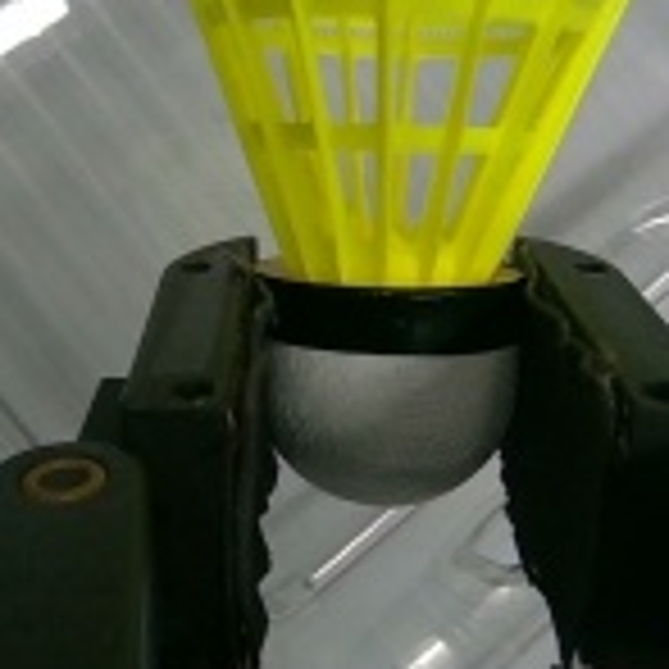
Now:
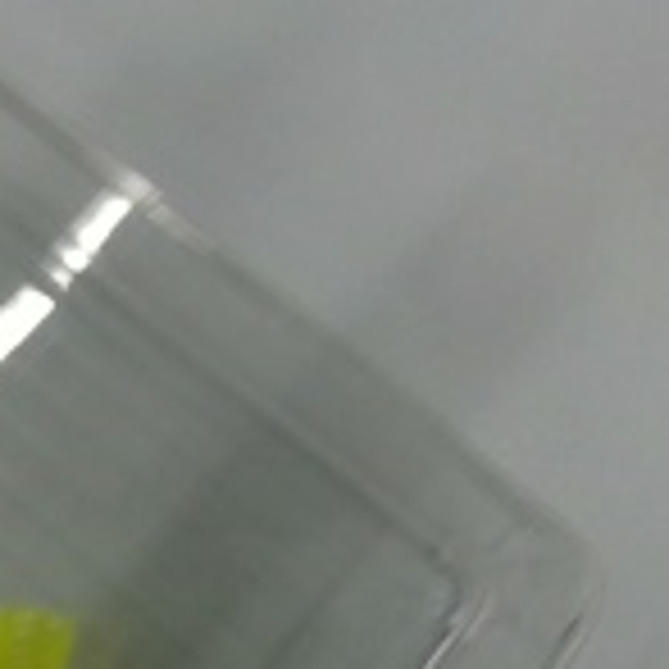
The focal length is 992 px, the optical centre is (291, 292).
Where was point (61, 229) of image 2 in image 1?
out of view
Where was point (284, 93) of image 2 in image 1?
out of view
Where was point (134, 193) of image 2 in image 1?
out of view
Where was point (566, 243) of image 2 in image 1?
out of view
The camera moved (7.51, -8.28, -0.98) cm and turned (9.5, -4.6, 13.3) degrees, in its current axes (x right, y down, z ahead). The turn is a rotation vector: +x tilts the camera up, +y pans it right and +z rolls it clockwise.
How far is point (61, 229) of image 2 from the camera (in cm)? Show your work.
In image 1: out of view, so can't triangulate
Depth by eye ~ 23.6 cm
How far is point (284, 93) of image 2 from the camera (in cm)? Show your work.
In image 1: out of view, so can't triangulate
Depth by eye ~ 24.8 cm
